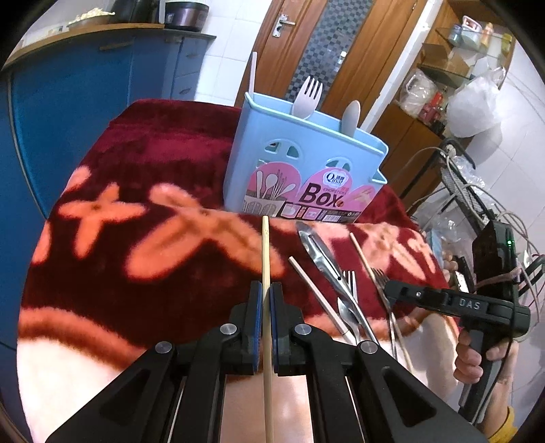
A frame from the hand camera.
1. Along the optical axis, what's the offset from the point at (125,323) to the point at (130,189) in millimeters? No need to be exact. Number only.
87
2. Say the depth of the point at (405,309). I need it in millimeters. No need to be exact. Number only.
203
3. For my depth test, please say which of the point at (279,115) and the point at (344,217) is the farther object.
point at (344,217)
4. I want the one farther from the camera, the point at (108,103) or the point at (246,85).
point at (246,85)
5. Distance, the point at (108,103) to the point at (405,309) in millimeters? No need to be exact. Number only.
875
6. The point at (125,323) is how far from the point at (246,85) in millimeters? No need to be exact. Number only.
1440
